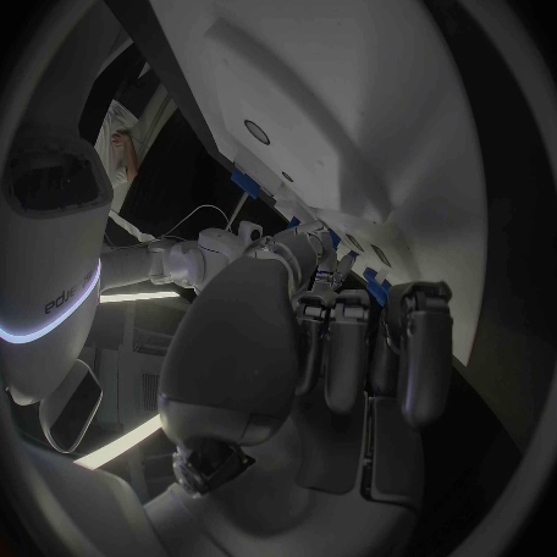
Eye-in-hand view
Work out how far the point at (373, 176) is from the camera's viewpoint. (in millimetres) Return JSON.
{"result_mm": 69}
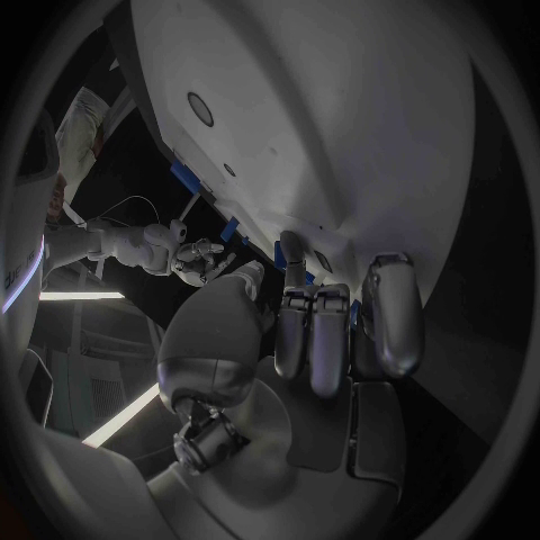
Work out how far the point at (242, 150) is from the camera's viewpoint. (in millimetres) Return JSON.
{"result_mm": 73}
